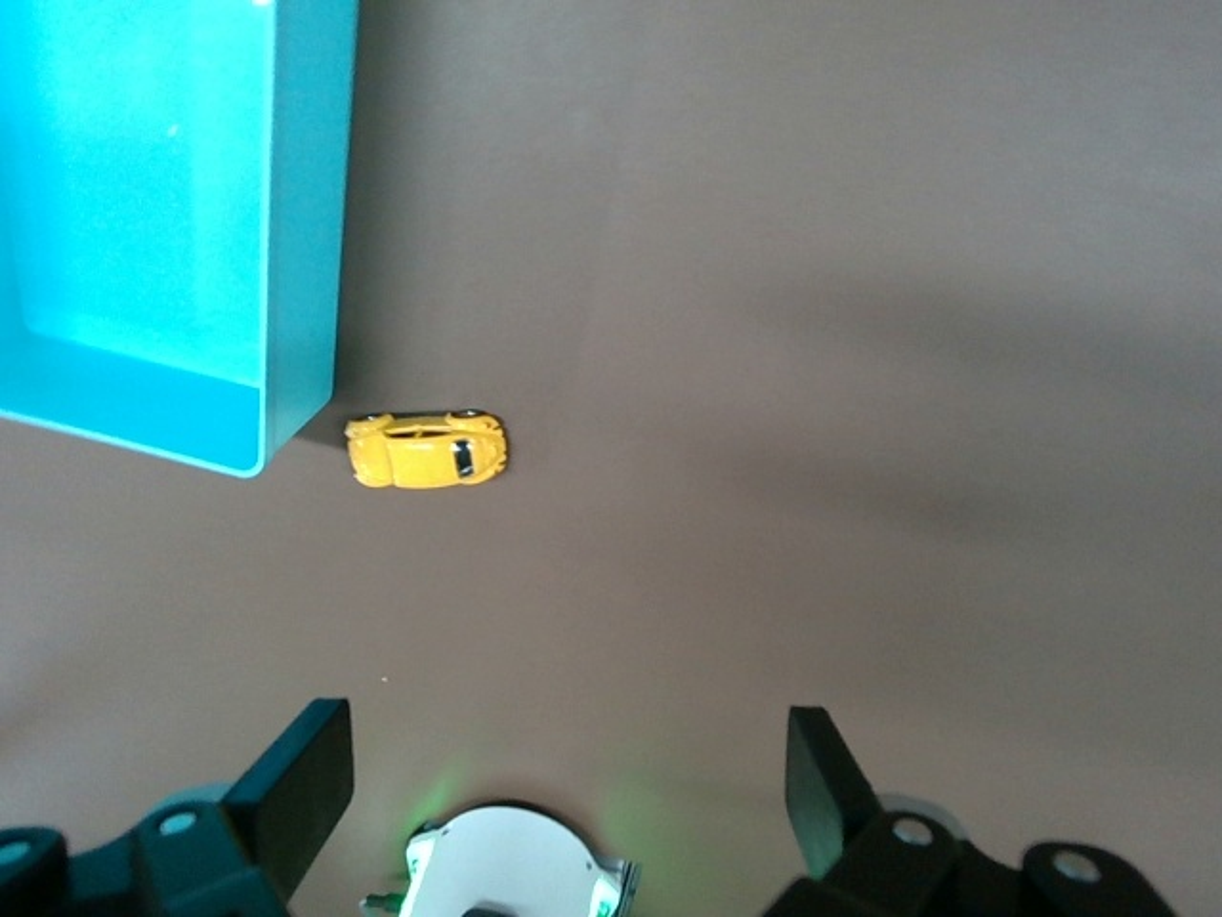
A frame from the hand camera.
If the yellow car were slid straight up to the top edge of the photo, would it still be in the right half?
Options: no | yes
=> no
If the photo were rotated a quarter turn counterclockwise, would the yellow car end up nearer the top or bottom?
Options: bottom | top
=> bottom
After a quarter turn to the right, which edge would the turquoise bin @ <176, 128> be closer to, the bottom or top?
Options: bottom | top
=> top
